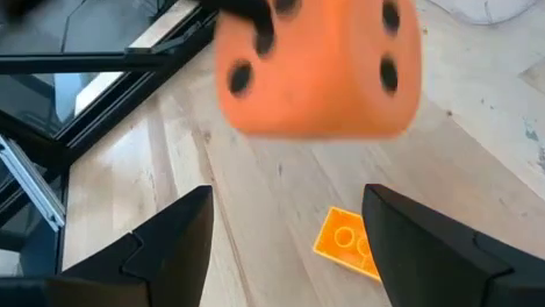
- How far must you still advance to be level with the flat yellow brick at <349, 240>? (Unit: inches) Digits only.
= 4.1
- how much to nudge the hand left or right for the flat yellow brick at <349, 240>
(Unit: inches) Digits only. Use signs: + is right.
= 2.1
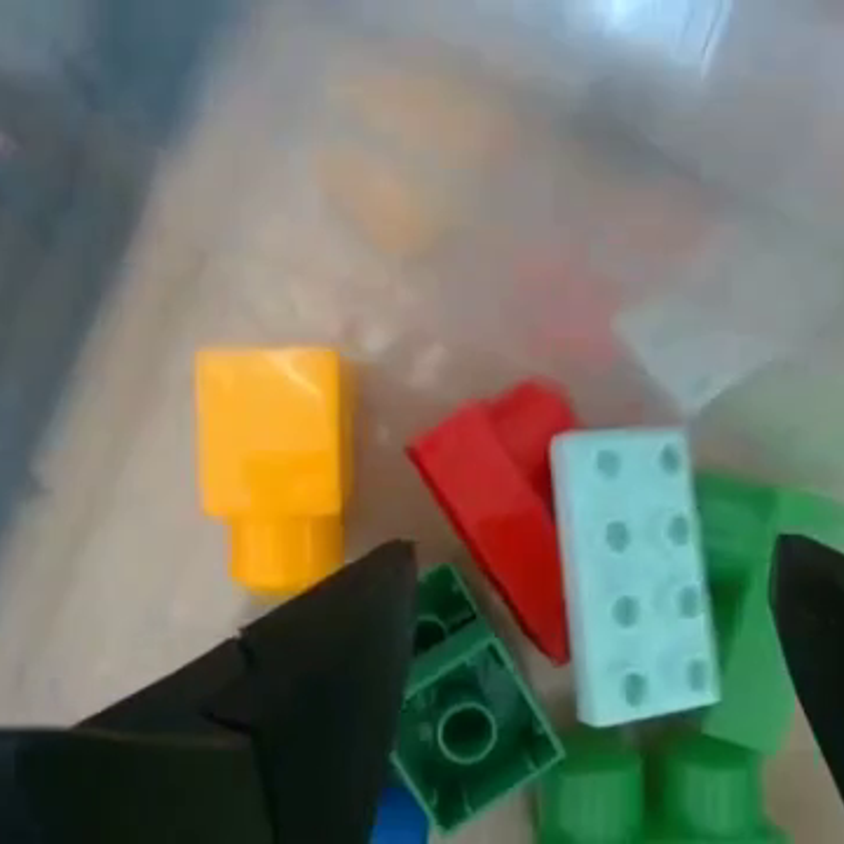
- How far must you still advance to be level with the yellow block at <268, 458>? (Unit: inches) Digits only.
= 2.4
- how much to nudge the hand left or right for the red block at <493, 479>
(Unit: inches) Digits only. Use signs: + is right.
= -0.6
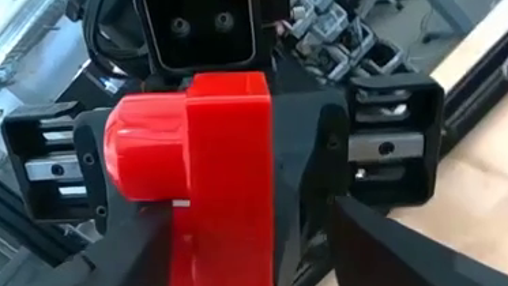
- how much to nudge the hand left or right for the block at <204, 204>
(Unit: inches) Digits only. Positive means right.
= -0.4
